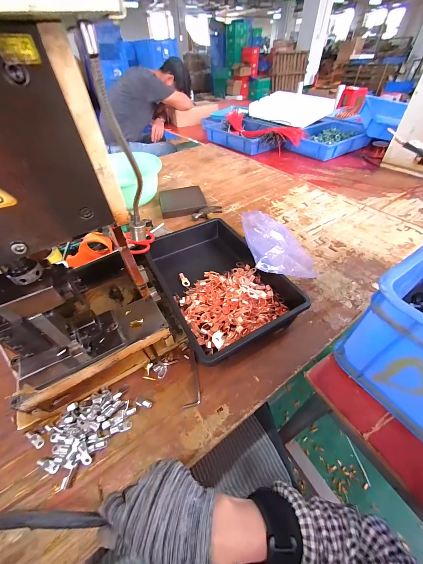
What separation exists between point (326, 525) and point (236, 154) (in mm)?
1295

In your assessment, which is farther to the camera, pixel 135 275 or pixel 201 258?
pixel 201 258

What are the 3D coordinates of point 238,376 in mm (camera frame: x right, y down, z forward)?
(49, 172, 402)

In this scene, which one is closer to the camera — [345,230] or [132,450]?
[132,450]

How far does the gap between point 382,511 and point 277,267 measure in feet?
3.068

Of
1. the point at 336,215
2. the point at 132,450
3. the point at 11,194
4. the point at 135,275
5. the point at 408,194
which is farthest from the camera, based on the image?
the point at 408,194

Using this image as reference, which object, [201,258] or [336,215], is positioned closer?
[201,258]

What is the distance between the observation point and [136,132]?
1.620m

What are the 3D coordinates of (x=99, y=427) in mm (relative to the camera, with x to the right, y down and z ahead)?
(-178, 232, 352)

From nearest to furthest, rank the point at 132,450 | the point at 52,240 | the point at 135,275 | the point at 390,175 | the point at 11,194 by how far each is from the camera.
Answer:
the point at 11,194 < the point at 52,240 < the point at 132,450 < the point at 135,275 < the point at 390,175

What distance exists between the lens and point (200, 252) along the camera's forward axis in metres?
0.635

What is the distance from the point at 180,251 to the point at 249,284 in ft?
0.756

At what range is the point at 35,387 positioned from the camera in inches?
12.41

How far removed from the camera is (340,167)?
1.059 meters

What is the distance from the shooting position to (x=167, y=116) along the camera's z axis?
5.966 feet

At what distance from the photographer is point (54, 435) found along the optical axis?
35.3cm

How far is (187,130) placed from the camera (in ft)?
5.485

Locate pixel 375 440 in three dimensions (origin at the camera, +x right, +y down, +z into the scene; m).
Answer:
(0.246, 0.239, 0.332)

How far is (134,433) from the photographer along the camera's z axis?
35.1 centimetres

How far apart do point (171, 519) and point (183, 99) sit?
2.043m

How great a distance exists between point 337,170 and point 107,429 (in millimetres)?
1280

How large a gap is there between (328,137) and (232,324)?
1.385 m

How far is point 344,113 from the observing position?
1651mm
